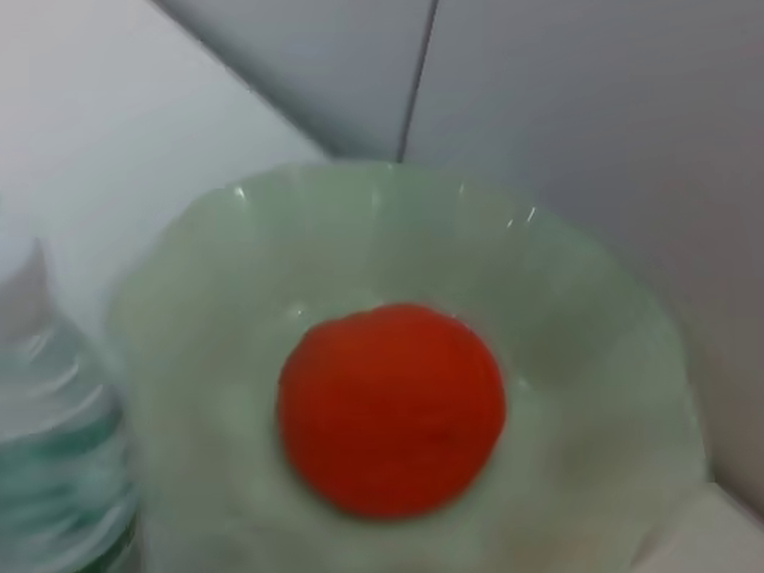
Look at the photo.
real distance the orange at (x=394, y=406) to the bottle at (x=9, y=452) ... 0.137 m
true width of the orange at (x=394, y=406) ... 0.080 m
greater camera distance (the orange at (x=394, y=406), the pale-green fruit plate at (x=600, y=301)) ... the pale-green fruit plate
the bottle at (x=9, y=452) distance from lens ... 0.220 m
